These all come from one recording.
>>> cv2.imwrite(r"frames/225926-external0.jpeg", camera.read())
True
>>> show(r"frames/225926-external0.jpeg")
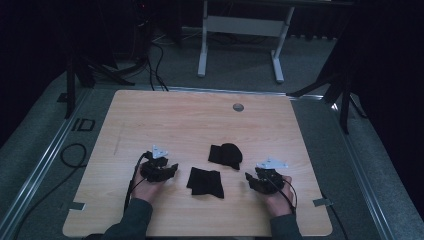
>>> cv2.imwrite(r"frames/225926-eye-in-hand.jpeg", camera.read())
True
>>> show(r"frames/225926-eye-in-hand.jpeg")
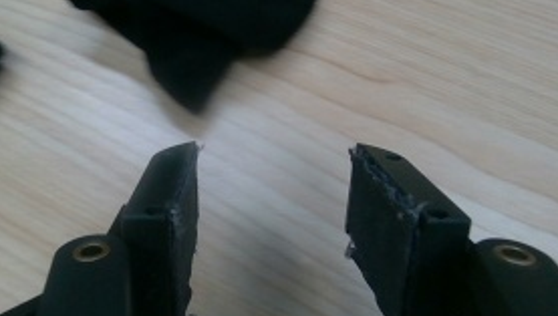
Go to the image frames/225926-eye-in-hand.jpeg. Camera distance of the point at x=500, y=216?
141 millimetres.
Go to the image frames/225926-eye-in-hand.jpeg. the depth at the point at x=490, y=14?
181 millimetres.
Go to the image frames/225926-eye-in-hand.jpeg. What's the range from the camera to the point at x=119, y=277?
61 millimetres.
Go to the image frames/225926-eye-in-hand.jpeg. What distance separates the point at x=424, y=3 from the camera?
181 millimetres.
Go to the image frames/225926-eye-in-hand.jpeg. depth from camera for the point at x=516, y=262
70 millimetres.
